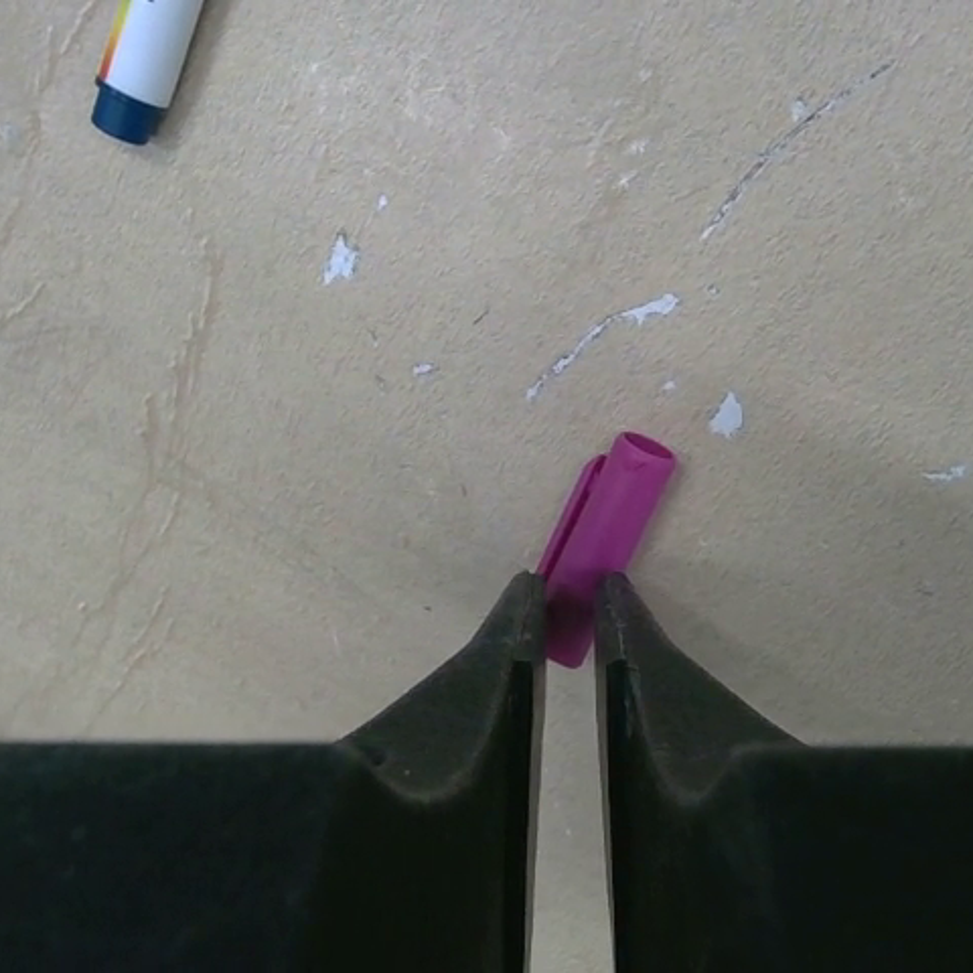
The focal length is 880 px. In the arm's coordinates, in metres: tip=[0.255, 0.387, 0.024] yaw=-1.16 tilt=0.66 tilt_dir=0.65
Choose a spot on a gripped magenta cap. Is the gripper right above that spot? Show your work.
Gripped magenta cap: pixel (609, 517)
Spot straight below the gripper: (574, 584)
Offset right in the image ≈ 0.006 m
Offset up in the image ≈ 0.013 m
Image right, in the arm's axes = (cos(yaw), sin(yaw)) = (cos(-1.16), sin(-1.16)) = (0.399, -0.917)
Image up, in the arm's axes = (-sin(yaw), cos(yaw)) = (0.917, 0.399)
Move = offset right · image right + offset up · image up = 0.006 · (0.399, -0.917) + 0.013 · (0.917, 0.399) = (0.014, 0.000) m
New position = tip + move = (0.255, 0.387) + (0.014, 0.000) = (0.269, 0.387) m
Length of the move = √(0.014² + 0.000²) = 0.014 m
Lined up (within 0.02 m)? 0.014 < 0.02, so yes
